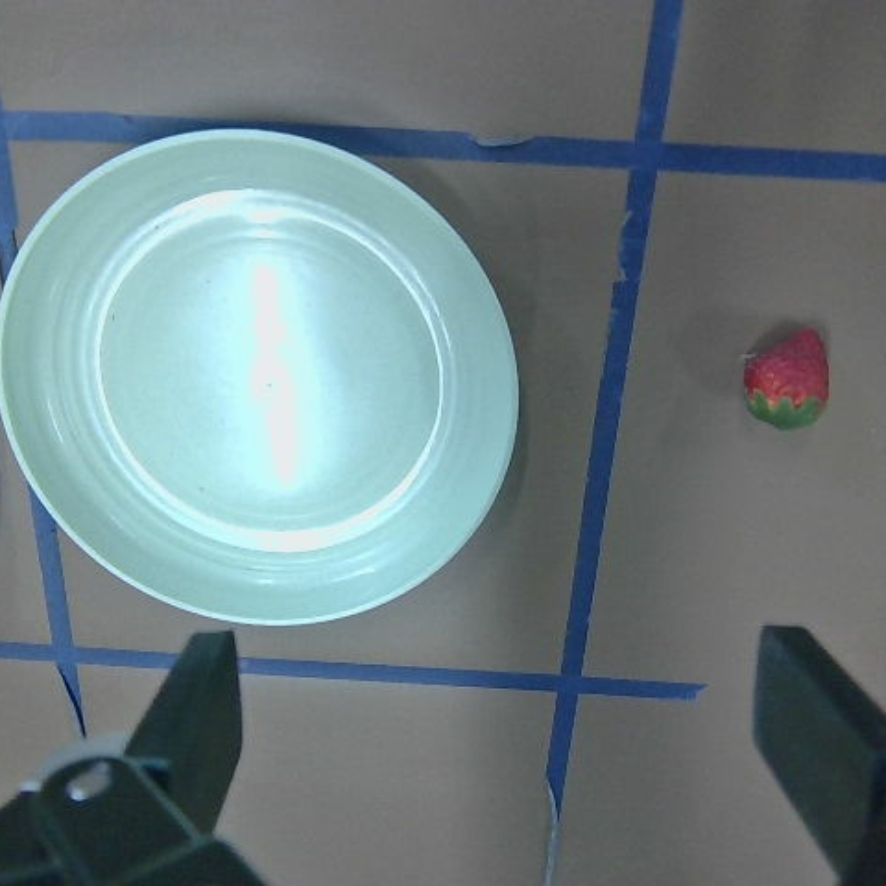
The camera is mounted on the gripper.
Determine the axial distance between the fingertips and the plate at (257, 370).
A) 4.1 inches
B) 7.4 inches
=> B) 7.4 inches
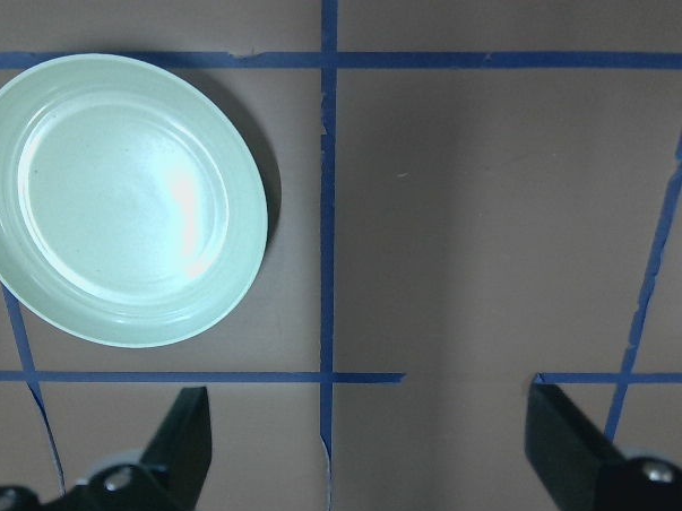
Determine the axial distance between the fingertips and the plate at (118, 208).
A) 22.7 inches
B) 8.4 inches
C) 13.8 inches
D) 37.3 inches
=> B) 8.4 inches
